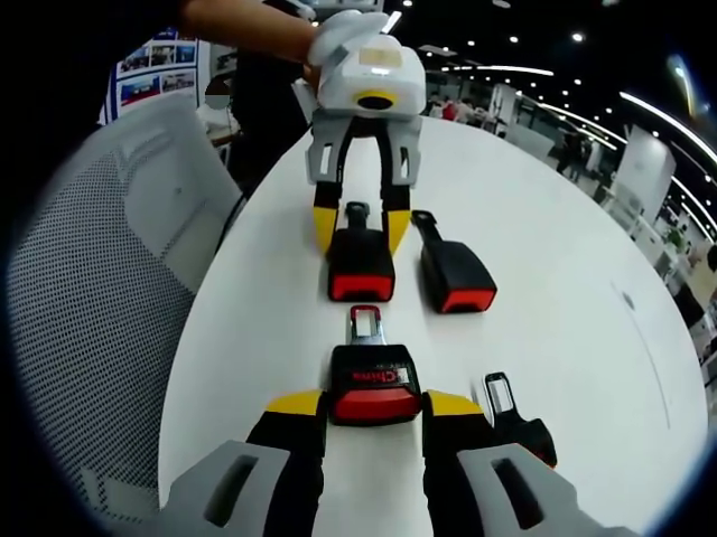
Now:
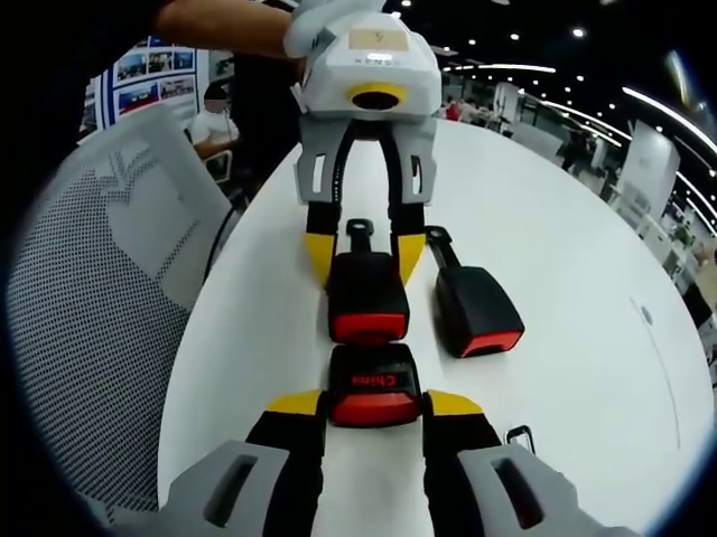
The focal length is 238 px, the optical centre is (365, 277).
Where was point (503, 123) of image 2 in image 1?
[499, 124]
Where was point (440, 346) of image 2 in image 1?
[424, 304]
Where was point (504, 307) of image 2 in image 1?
[479, 270]
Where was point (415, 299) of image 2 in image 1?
[401, 268]
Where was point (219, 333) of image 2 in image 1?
[230, 294]
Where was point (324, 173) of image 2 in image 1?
[330, 159]
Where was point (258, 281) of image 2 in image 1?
[266, 251]
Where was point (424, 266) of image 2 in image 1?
[410, 242]
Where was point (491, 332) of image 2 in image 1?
[466, 288]
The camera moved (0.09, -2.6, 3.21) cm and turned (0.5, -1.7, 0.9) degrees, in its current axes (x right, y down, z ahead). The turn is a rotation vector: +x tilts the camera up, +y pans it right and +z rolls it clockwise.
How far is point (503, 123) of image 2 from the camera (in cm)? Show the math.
Same point in image 1: (499, 124)
Lens distortion: too large to triangulate
Depth ≈ 338.0 cm
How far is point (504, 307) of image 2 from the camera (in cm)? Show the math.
Same point in image 1: (479, 270)
Lens distortion: too large to triangulate
Depth ≈ 14.8 cm
